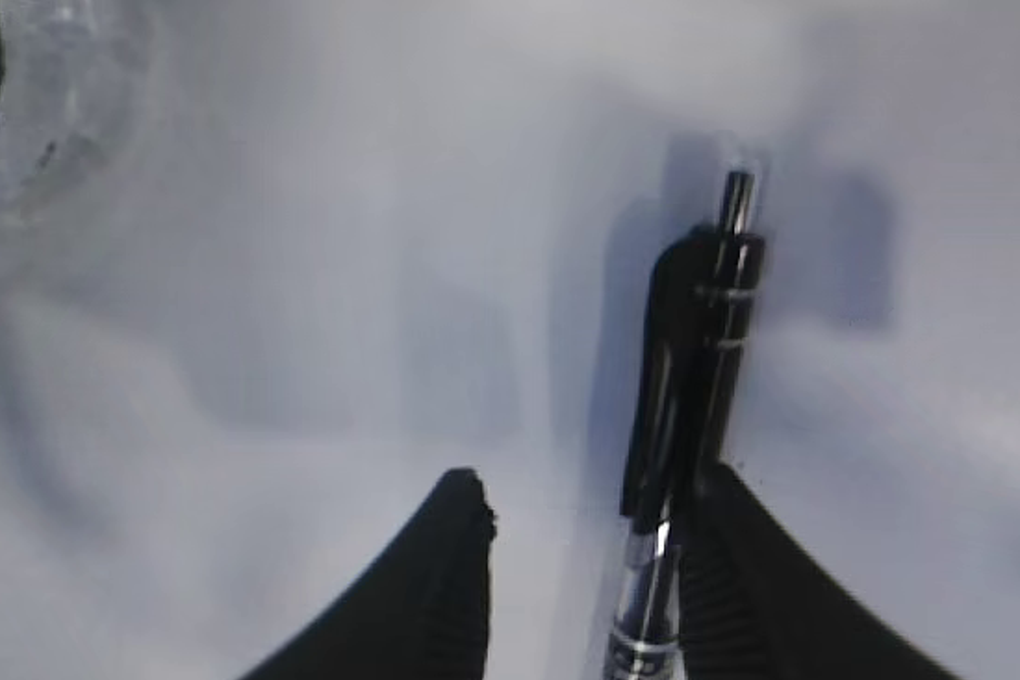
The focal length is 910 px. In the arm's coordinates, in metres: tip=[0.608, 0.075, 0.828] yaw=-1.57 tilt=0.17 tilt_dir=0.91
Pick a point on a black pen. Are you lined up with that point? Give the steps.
Black pen: pixel (705, 277)
Going straight down, the gripper lands at: (600, 396)
Offset right in the picture ≈ 0.016 m
Offset up in the picture ≈ 0.024 m
Picture right, in the arm's axes = (cos(yaw), sin(yaw)) = (cos(-1.57), sin(-1.57)) = (0.001, -1.000)
Picture up, in the arm's axes = (-sin(yaw), cos(yaw)) = (1.000, 0.001)
Move = offset right × picture right + offset up × picture up = 0.016 × (0.001, -1.000) + 0.024 × (1.000, 0.001) = (0.024, -0.016) m
New position = tip + move = (0.608, 0.075) + (0.024, -0.016) = (0.632, 0.059) m
Distance to move = √(0.024² + (-0.016)²) = 0.029 m
Lined up (within 0.02 m)? 0.029 ≥ 0.02, so no
